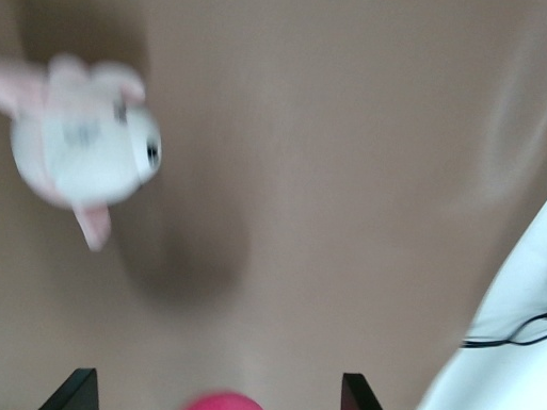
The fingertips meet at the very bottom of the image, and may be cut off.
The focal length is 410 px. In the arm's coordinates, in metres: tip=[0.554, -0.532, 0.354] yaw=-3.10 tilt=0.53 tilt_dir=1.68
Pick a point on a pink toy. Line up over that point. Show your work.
Pink toy: at (85, 136)
Spot straight below the gripper: (221, 113)
Offset right in the image ≈ -0.113 m
Offset up in the image ≈ 0.020 m, after correcting for the viewing angle (in raw pixels, the point is below the landing spot)
Image right, in the arm's axes = (cos(yaw), sin(yaw)) = (cos(-3.10), sin(-3.10)) = (-0.999, -0.042)
Image up, in the arm's axes = (-sin(yaw), cos(yaw)) = (0.042, -0.999)
Move = offset right * image right + offset up * image up = -0.113 * (-0.999, -0.042) + 0.020 * (0.042, -0.999) = (0.114, -0.015) m
Goal = tip + move = (0.554, -0.532) + (0.114, -0.015) = (0.668, -0.547) m
Distance to move = sqrt(0.114^2 + (-0.015)^2) = 0.115 m
Lined up before moving (within 0.02 m)? 0.115 >= 0.02, so no
